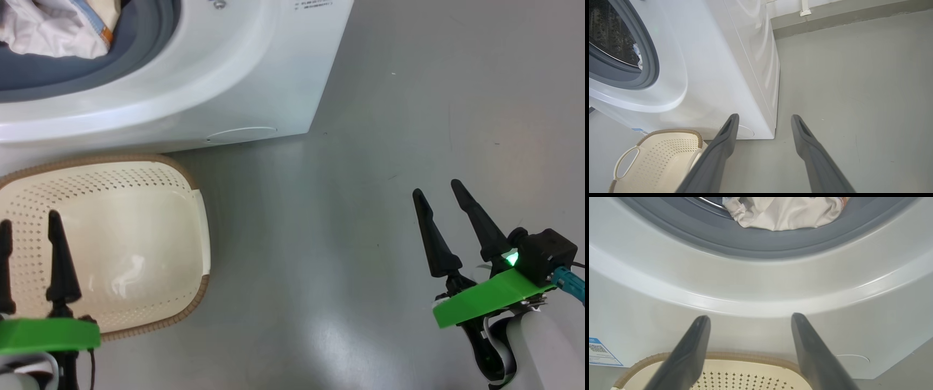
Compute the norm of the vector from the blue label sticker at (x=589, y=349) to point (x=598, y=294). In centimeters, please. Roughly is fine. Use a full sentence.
From the blue label sticker at (x=589, y=349) to point (x=598, y=294) it is 17 cm.
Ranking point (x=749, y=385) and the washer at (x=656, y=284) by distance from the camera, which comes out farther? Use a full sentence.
Of point (x=749, y=385) and the washer at (x=656, y=284), the camera is farther from point (x=749, y=385).
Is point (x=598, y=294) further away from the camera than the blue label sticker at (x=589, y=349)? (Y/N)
N.
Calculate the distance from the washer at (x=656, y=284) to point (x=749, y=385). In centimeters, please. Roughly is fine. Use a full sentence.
The distance of the washer at (x=656, y=284) from point (x=749, y=385) is about 23 cm.
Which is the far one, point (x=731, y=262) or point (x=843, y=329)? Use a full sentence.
Seen from the camera, of point (x=731, y=262) and point (x=843, y=329) the further one is point (x=843, y=329).
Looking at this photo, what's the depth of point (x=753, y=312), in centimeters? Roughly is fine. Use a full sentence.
The range from the camera to point (x=753, y=312) is 26 cm.
